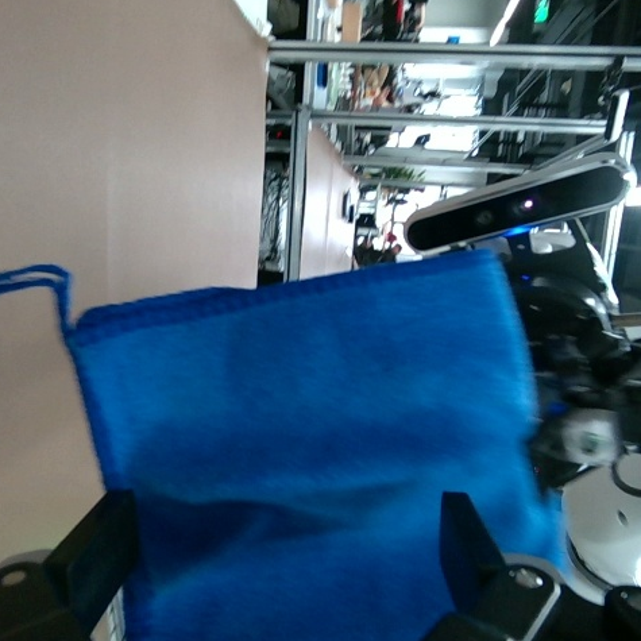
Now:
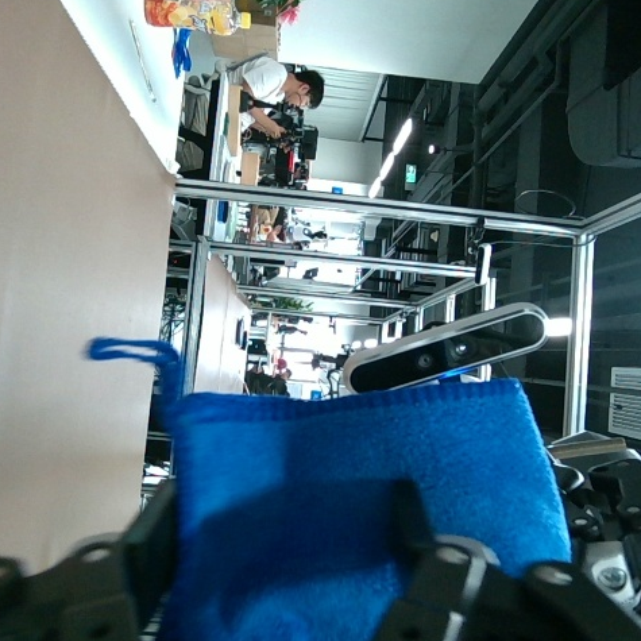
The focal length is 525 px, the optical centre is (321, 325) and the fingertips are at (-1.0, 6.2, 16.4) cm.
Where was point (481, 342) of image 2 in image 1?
[549, 197]
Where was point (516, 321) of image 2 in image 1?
[591, 174]
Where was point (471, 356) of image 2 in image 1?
[537, 213]
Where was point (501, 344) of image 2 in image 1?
[574, 200]
